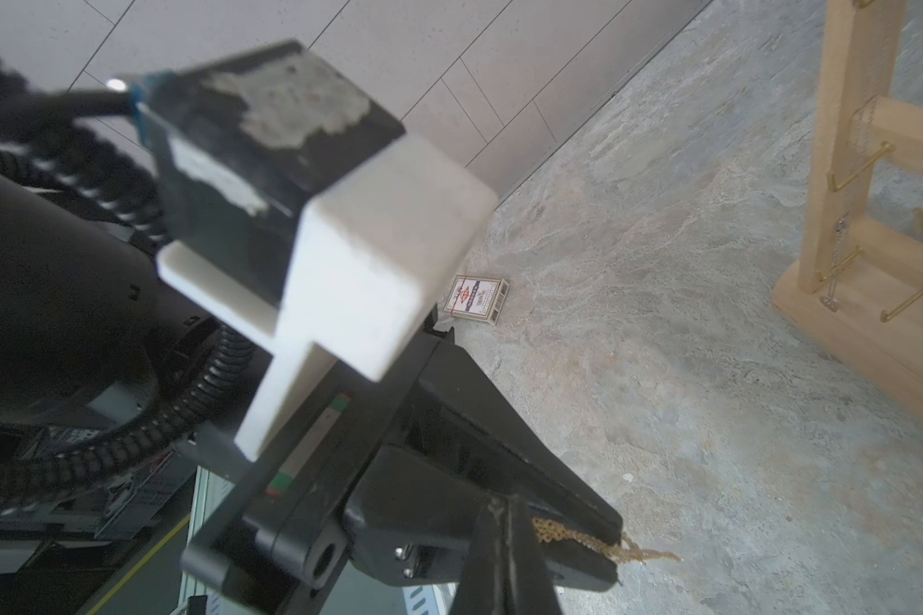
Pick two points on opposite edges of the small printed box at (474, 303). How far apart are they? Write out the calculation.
Physical span ≈ 5.9 cm
Endpoints: (472, 318), (480, 277)
Span in the image = sqrt((480 - 472)^2 + (318 - 277)^2) = 42 px
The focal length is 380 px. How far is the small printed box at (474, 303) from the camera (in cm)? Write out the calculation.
Depth = focal length * physical span / span in the image = 380 * 5.9 / 42 = 53.4 cm
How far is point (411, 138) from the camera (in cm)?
6.9
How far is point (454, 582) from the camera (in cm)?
13.2
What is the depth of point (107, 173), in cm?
7.1
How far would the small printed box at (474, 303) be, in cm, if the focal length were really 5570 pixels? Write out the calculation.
Depth = focal length * physical span / span in the image = 5570 * 5.9 / 42 = 782.5 cm
